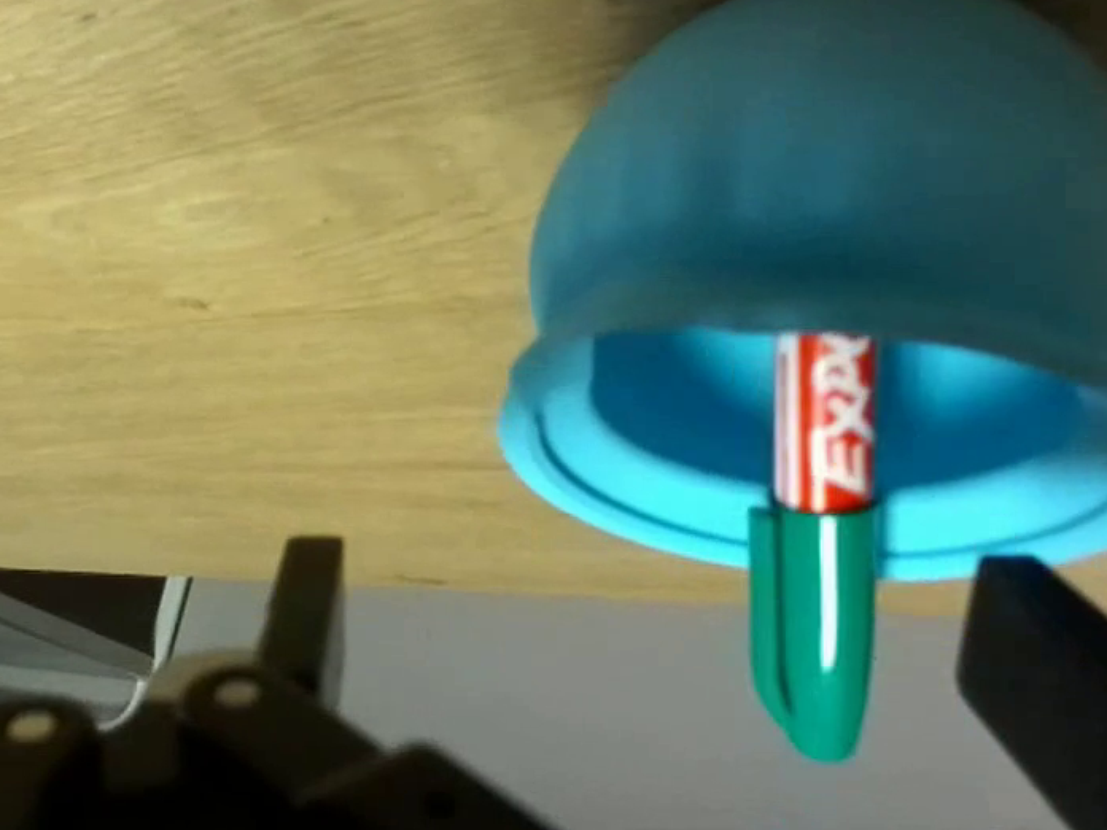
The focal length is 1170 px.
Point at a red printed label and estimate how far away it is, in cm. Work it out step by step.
Pixel: (824, 438)
Opposite edges: (774, 422), (871, 423)
Apparent span = √((871 − 774)² + (423 − 422)²) = 97 px
Real span ≈ 1.5 cm
Distance from the camera = focal length × real span / apparent span = 1170 × 1.5 / 97 = 18.1 cm
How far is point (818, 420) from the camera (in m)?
0.19
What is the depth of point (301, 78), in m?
0.23
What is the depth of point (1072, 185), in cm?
14.6
